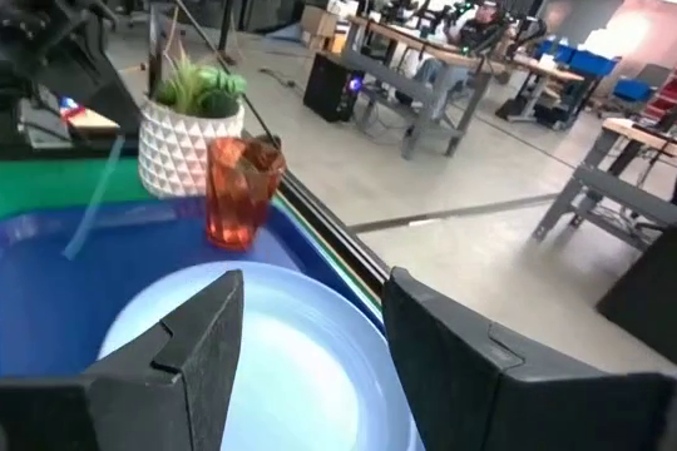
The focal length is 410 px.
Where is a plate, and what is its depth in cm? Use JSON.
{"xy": [317, 399], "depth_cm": 34.7}
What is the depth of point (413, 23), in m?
3.548
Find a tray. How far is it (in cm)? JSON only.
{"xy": [44, 301], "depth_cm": 36.6}
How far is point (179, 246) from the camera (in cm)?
47.5
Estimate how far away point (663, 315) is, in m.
1.867
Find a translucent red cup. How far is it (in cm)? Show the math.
Location: (245, 160)
Opposite edges: (241, 250), (247, 139)
Apparent size = sqrt((247 - 241)**2 + (250 - 139)**2) = 111 px
True size ~ 13.4 cm
Distance = focal length * true size / apparent size = 410 * 13.4 / 111 = 49.5 cm
